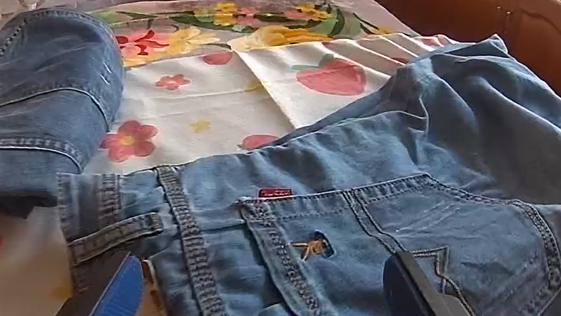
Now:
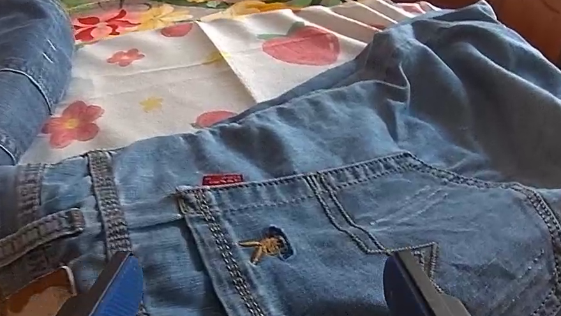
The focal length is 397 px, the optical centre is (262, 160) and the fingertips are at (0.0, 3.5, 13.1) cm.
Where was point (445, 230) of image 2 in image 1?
[456, 236]
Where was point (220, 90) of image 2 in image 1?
[262, 115]
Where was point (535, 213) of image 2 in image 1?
[532, 224]
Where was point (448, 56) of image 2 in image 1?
[462, 89]
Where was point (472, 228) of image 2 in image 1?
[478, 235]
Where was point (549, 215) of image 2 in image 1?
[543, 226]
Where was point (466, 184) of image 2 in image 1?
[475, 200]
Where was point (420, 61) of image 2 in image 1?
[438, 94]
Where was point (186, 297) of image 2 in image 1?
[250, 285]
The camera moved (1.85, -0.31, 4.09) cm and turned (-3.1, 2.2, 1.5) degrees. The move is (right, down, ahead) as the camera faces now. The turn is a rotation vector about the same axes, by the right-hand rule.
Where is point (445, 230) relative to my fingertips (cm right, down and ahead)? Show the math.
Same point in image 1: (456, 236)
Lens distortion: too large to triangulate
Depth by eye: about 17.5 cm
Right of the camera: about 8.9 cm
Down from the camera: about 3.4 cm
From the fingertips = (right, down, depth) - fingertips = (8.9, 3.4, 17.5) - (0.0, 3.5, 13.1) = (8.9, -0.1, 4.4) cm
Would closing now pinch that exact spot? no
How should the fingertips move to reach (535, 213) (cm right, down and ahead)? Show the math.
Same point in image 1: (532, 224)
Lens distortion: too large to triangulate
Depth by eye: about 17.0 cm
Right of the camera: about 14.3 cm
Down from the camera: about 2.8 cm
From the fingertips = (right, down, depth) - fingertips = (14.3, 2.8, 17.0) - (0.0, 3.5, 13.1) = (14.3, -0.7, 3.9) cm
Would closing now pinch that exact spot? no
